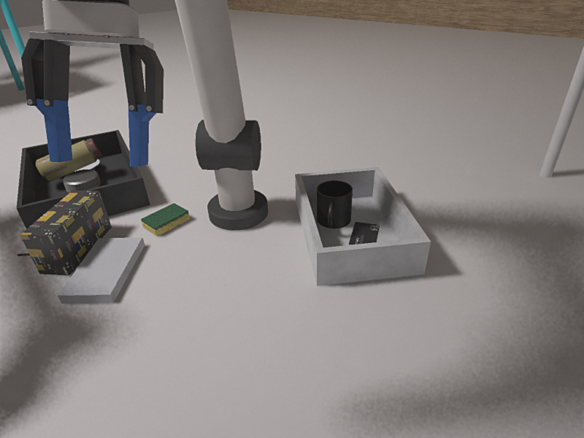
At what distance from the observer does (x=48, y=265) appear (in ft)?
2.432

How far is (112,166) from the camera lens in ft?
3.780

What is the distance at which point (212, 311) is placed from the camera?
0.662m

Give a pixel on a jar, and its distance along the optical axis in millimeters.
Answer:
[79,157], 1025 millimeters

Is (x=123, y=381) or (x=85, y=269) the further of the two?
(x=85, y=269)

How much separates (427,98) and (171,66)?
148.5 cm

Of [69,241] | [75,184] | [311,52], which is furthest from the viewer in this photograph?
[311,52]

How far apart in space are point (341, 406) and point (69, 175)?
0.906 m

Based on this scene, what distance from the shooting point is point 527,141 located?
3.974 feet

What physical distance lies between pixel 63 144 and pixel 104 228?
1.785 ft

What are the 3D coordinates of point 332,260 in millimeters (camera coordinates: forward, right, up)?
(677, 70, -72)

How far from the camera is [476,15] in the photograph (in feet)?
9.796

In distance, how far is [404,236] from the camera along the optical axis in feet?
2.512

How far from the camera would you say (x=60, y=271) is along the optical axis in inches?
29.38

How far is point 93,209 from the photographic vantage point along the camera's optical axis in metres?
0.816

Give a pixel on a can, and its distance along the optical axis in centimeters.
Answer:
(82, 180), 100.5 centimeters

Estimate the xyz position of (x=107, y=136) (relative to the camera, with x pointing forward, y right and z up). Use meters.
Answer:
(1.190, -0.560, 0.252)

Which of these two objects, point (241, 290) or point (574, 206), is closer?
point (241, 290)

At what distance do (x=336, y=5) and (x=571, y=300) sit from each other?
391.1 centimetres
